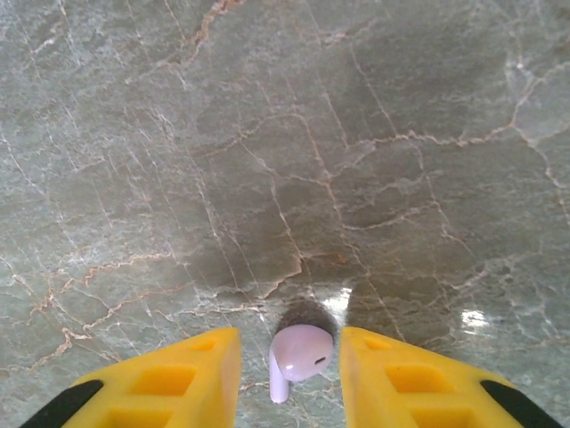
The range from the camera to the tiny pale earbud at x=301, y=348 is 9.4cm.
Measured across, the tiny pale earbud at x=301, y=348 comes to 1.4cm.
